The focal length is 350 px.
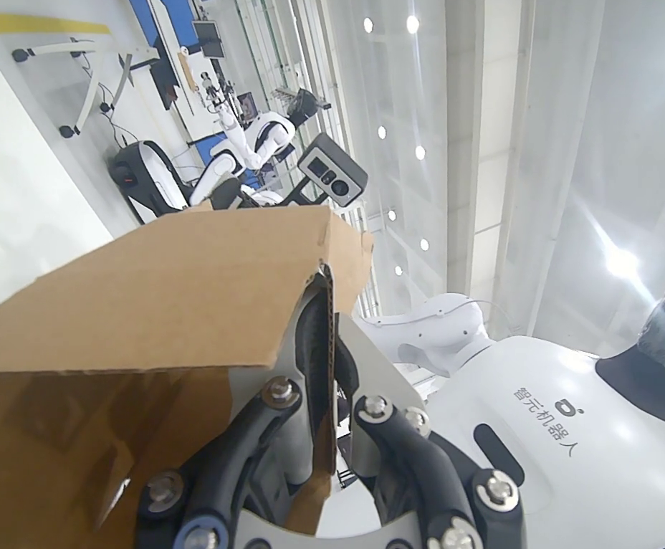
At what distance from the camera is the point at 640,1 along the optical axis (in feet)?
9.970

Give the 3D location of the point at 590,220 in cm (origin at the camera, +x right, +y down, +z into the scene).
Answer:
(316.1, -67.2, 421.7)

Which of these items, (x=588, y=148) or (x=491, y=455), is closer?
(x=491, y=455)

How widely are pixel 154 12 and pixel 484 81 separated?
386.2 cm

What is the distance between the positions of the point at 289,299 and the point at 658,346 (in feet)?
1.541

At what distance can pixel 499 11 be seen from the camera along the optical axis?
3.923 metres

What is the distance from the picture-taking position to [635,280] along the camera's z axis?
3.956 metres

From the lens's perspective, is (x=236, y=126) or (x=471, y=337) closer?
(x=471, y=337)

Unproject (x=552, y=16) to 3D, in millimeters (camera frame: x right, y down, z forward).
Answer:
(2353, -2795, 3769)

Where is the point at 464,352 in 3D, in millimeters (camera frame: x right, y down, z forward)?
(199, 117, 506)

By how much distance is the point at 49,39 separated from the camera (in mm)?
2183

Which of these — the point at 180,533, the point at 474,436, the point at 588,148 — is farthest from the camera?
the point at 588,148

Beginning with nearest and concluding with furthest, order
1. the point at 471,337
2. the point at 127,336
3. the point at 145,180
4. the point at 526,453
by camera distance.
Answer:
the point at 127,336
the point at 526,453
the point at 471,337
the point at 145,180

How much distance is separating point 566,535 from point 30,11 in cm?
326.8

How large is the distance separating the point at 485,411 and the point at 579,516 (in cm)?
12.1

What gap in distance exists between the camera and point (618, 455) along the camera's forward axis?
278 millimetres

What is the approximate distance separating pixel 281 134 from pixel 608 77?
11.614 feet

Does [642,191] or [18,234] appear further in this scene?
[642,191]

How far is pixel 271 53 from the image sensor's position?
19.411 feet

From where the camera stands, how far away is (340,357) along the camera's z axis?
10.9 centimetres

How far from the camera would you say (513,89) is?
4414 millimetres

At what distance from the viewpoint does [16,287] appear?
331 millimetres

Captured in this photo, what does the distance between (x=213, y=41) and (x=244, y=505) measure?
4.530 meters
